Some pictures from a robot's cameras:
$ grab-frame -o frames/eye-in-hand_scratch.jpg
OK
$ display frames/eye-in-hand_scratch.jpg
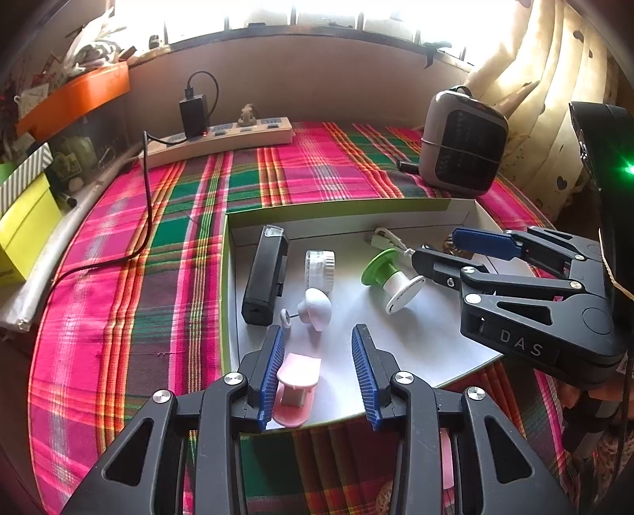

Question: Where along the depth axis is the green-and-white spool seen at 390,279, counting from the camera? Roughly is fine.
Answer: 152 mm

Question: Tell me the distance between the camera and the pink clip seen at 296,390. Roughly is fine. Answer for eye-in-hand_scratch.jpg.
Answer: 94 mm

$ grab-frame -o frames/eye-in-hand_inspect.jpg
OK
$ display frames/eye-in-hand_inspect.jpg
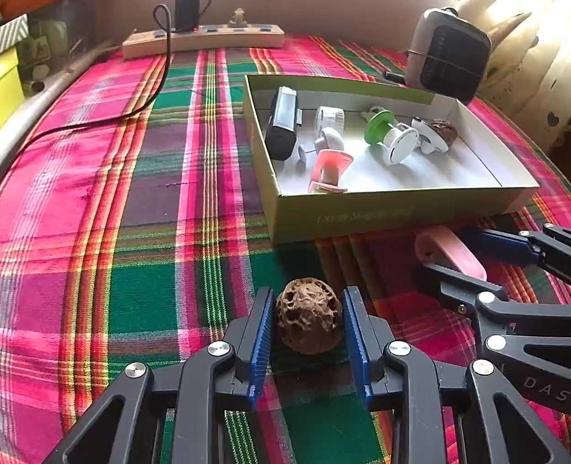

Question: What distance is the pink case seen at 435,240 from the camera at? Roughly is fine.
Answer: 140 mm

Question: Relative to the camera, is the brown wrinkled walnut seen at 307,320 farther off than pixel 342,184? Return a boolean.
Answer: False

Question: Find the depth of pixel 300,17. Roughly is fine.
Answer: 463 mm

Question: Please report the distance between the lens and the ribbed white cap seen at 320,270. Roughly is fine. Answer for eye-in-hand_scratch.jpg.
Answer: 153 mm

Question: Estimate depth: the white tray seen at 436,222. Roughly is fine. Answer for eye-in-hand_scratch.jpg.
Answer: 222 mm

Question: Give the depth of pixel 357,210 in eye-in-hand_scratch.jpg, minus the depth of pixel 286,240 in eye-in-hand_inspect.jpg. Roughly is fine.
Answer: 48 mm

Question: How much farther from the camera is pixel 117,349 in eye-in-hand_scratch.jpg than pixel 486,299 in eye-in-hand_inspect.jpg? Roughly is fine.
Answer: 32 mm

